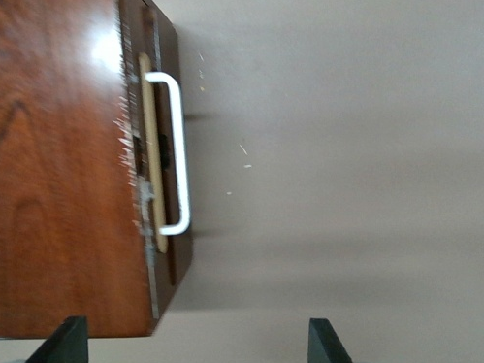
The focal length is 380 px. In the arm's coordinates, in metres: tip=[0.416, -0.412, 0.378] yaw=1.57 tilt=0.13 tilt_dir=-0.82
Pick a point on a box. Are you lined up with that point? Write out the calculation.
Box: pixel (16, 142)
Going straight down, the gripper lands at: (242, 180)
Gap right in the image ≈ -0.196 m
Gap up in the image ≈ 0.071 m
Image right, in the arm's axes = (cos(yaw), sin(yaw)) = (cos(1.57), sin(1.57)) = (0.001, 1.000)
Image up, in the arm's axes = (-sin(yaw), cos(yaw)) = (-1.000, 0.001)
Move = gap right × image right + gap up × image up = -0.196 × (0.001, 1.000) + 0.071 × (-1.000, 0.001) = (-0.071, -0.196) m
Target = tip + move = (0.416, -0.412) + (-0.071, -0.196) = (0.345, -0.608) m
Distance to move = √((-0.071)² + (-0.196)²) = 0.208 m
Lined up (within 0.02 m)? 0.208 ≥ 0.02, so no
